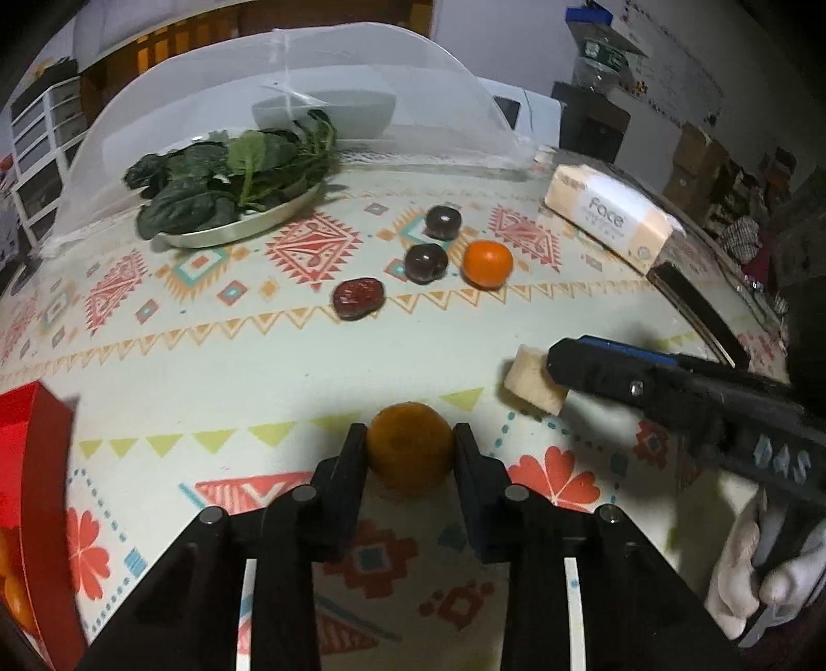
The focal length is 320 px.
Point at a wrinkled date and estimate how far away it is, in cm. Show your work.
Pixel: (360, 297)
Edge pixels: (332, 304), (384, 293)
Span in pixels = √((384 - 332)² + (304 - 293)²) = 53 px
Real span ≈ 2.9 cm
Distance from the camera = focal length × real span / span in pixels = 320 × 2.9 / 53 = 17.5 cm
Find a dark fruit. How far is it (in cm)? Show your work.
Pixel: (426, 261)
Edge pixels: (403, 263), (447, 263)
Span in pixels = 447 - 403 = 44 px
Real span ≈ 2.7 cm
Distance from the camera = focal length × real span / span in pixels = 320 × 2.7 / 44 = 19.6 cm
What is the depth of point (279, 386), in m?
0.145
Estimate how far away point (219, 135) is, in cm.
33.3
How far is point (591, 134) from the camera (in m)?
1.019
